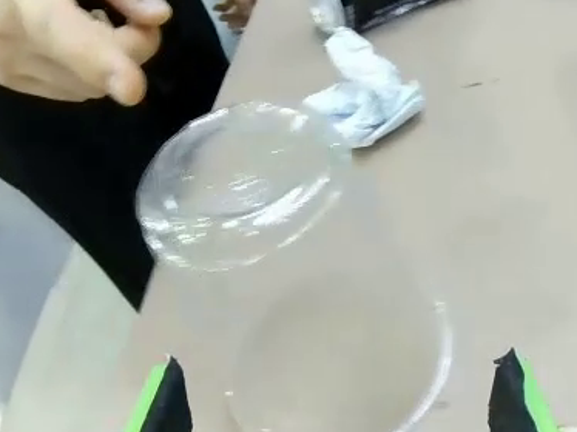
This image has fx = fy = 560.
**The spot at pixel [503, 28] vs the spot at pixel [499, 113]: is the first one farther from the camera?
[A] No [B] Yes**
B

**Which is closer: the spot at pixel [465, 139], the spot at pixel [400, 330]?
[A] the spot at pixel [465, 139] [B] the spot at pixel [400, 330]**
B

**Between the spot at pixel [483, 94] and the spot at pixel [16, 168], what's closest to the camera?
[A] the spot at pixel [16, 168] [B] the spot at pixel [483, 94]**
B

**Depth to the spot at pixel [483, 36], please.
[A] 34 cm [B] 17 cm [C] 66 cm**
A

